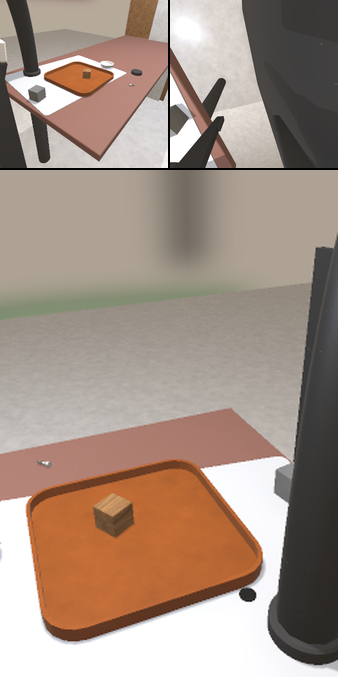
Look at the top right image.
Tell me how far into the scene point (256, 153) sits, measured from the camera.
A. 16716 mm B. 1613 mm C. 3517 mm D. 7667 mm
B
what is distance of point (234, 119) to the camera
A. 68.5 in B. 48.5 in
B
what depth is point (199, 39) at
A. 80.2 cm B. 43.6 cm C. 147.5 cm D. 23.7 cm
A
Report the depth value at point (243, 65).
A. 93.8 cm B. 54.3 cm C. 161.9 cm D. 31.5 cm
A
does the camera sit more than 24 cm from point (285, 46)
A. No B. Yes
A
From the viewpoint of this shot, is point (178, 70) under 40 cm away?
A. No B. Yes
B
